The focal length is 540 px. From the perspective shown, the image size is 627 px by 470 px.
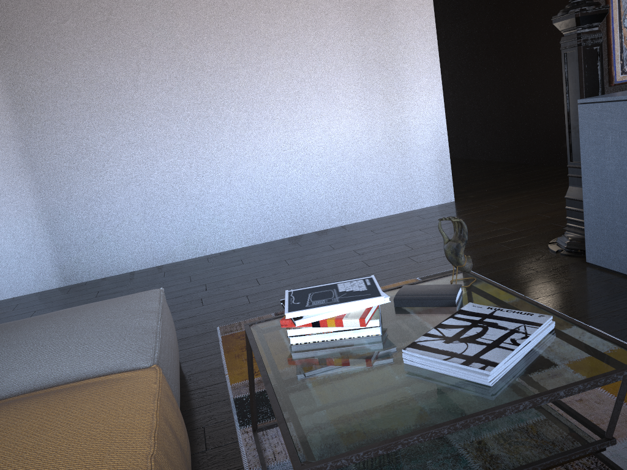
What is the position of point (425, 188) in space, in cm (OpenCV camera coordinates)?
(100, -45, 483)

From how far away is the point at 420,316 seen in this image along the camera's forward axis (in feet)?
4.92

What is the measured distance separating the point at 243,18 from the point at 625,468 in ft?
12.7

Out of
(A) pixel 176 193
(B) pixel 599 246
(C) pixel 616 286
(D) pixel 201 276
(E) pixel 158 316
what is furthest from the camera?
(A) pixel 176 193

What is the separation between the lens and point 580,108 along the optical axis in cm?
262

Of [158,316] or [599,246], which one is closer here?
[158,316]

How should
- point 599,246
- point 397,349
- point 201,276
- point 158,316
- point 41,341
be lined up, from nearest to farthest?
1. point 397,349
2. point 41,341
3. point 158,316
4. point 599,246
5. point 201,276

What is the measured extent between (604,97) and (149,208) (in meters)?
3.22

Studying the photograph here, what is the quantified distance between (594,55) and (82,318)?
9.01ft

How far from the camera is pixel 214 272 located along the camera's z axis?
153 inches

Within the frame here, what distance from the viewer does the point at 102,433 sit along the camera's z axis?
3.98ft

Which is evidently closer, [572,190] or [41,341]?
[41,341]

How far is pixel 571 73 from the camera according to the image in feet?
9.45

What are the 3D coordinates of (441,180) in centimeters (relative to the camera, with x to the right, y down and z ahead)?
(114, -52, 485)

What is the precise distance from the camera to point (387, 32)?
177 inches

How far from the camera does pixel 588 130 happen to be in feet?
8.52

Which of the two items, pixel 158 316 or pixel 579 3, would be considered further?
pixel 579 3

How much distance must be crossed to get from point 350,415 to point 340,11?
155 inches

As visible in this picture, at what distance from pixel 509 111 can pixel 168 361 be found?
222 inches

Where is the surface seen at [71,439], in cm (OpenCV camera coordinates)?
(-53, 44, 119)

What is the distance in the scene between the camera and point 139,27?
4.04m

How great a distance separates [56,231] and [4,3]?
1641 mm

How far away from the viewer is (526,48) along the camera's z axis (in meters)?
5.84
